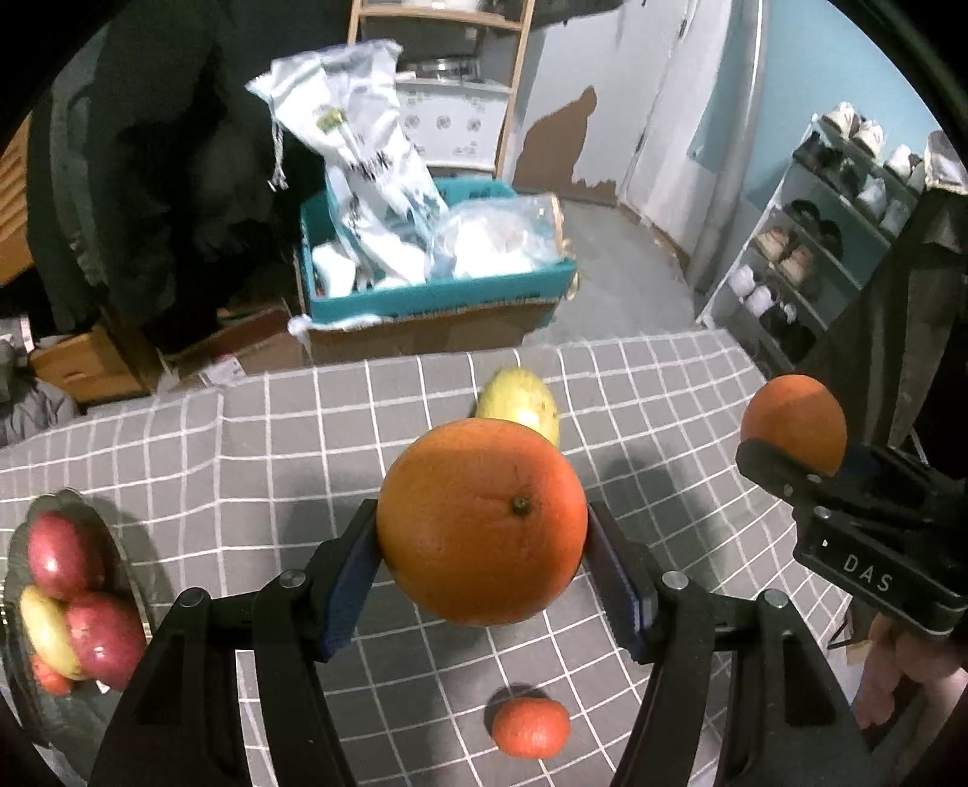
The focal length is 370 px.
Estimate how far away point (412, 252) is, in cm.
44.3
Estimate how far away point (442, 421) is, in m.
0.281
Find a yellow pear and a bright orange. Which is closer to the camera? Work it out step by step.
Yellow pear: pixel (515, 395), depth ≈ 24.0 cm
Bright orange: pixel (482, 517), depth ≈ 8.5 cm
Compare the depths: 8.5 < 24.0
Answer: bright orange
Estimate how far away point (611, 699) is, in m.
0.184
